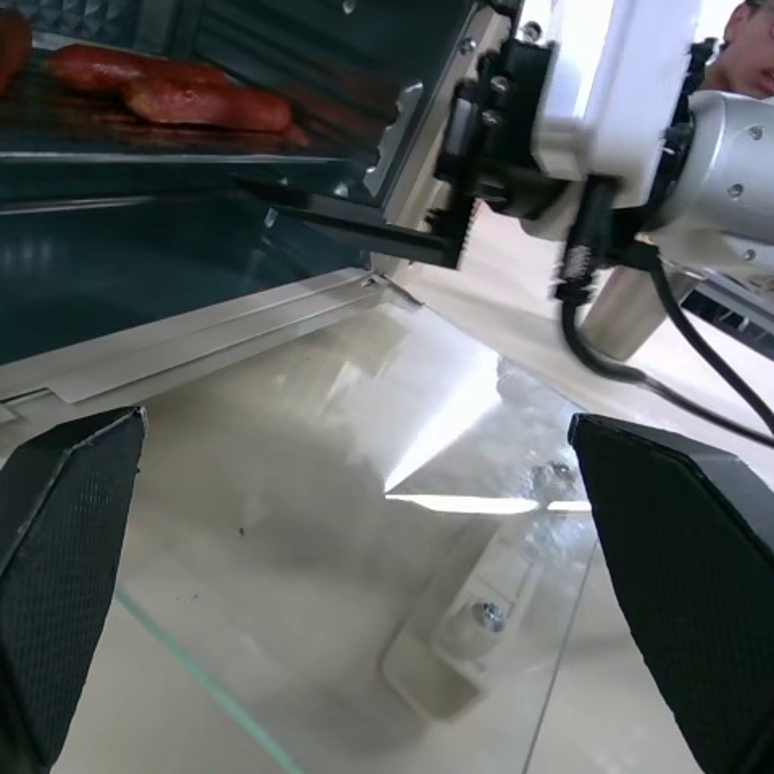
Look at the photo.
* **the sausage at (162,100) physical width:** 19 mm
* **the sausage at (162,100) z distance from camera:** 286 mm
